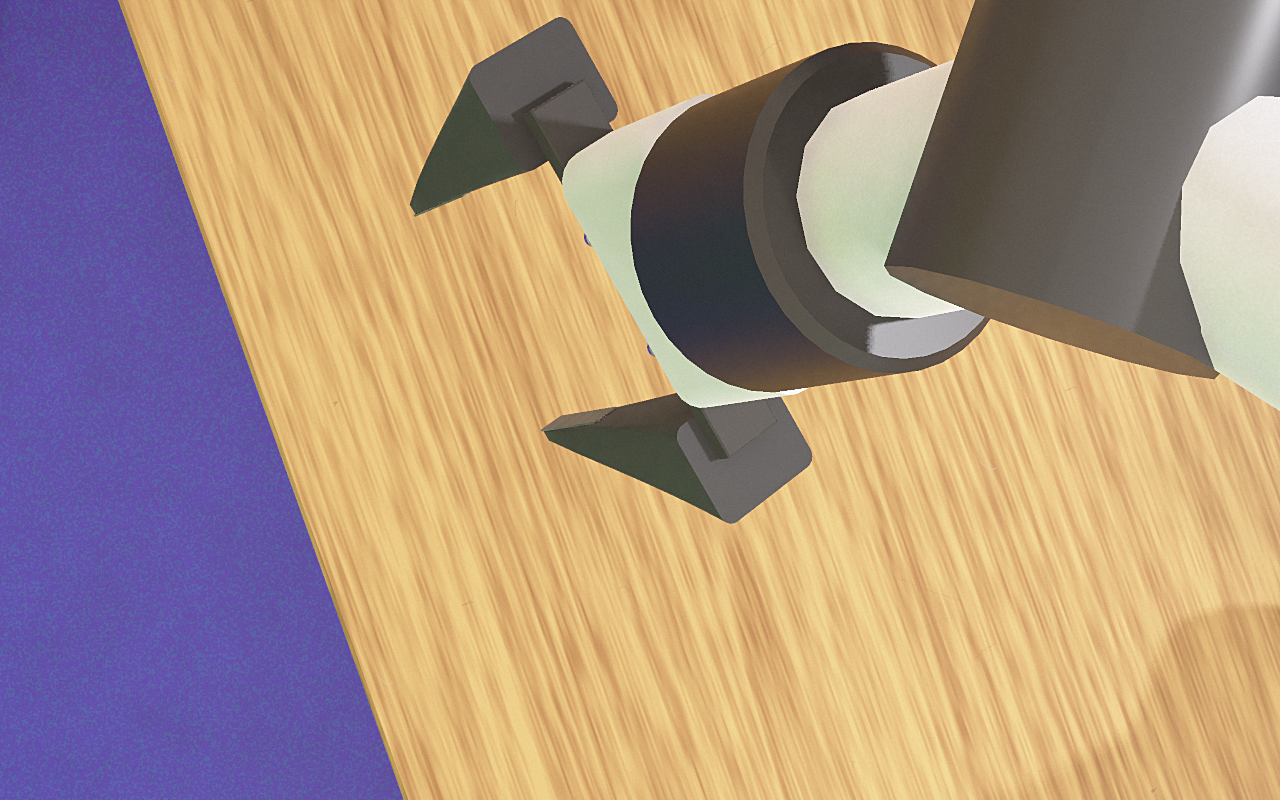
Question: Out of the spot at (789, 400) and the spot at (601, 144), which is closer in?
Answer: spot at (601, 144)

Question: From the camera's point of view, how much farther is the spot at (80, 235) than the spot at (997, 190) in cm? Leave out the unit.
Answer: 109.7

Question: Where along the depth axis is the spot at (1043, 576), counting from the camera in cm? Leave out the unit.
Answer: 74.0

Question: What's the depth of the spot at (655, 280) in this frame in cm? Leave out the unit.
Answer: 46.5

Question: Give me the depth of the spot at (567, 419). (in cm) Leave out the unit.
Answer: 62.9

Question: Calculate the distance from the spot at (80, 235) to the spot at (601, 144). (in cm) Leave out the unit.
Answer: 102.6

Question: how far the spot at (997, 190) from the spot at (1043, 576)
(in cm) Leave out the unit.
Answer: 40.7

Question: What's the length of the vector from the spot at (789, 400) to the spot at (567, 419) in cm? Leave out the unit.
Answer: 13.5

